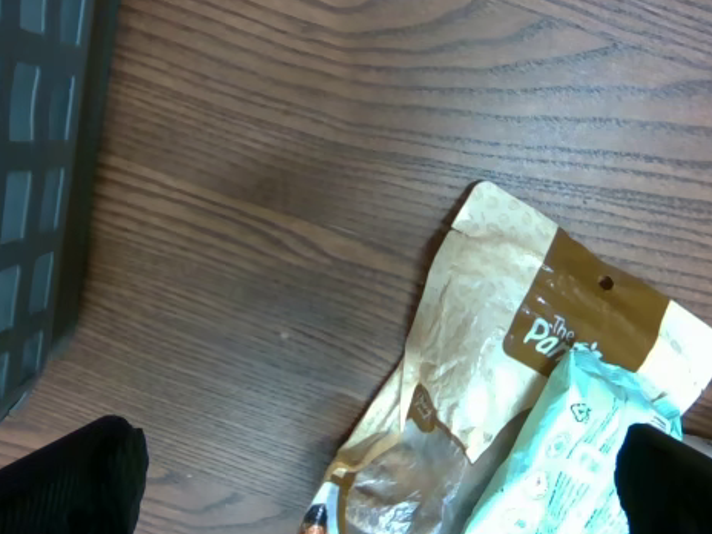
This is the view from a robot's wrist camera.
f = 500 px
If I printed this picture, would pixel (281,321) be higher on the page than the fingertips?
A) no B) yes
B
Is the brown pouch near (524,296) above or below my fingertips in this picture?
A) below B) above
B
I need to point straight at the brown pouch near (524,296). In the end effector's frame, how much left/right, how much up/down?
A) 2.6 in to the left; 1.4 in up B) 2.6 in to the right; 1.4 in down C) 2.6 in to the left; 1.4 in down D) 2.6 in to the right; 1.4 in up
B
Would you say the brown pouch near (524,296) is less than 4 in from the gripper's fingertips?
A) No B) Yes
A
